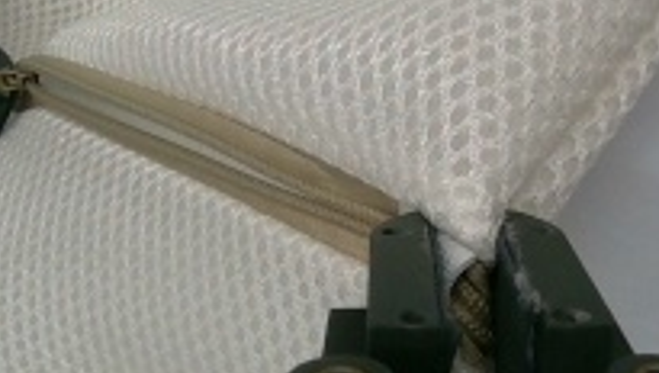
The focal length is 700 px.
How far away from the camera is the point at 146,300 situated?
0.555ft

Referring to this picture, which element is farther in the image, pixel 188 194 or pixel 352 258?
pixel 188 194

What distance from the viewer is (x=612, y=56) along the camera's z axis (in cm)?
12.8

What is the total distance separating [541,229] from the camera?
0.10 metres

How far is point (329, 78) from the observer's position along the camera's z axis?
0.436 ft

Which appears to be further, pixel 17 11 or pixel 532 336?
pixel 17 11

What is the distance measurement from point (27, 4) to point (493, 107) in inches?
7.75

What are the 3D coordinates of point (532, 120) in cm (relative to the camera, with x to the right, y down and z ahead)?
(3.4, -1.1, 11.5)

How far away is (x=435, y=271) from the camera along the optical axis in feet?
0.30

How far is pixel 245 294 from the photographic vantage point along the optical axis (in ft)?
0.49

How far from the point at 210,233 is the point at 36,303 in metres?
0.06

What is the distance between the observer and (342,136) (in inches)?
5.14

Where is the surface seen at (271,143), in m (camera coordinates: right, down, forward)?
(-0.012, -0.009, 0.152)

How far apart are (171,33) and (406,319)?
0.386 ft

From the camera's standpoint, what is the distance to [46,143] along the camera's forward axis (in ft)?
0.66

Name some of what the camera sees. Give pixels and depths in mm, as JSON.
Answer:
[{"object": "zipper", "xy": [204, 162], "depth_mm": 170}]

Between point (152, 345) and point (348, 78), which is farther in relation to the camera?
point (152, 345)

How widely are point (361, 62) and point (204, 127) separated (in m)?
0.05
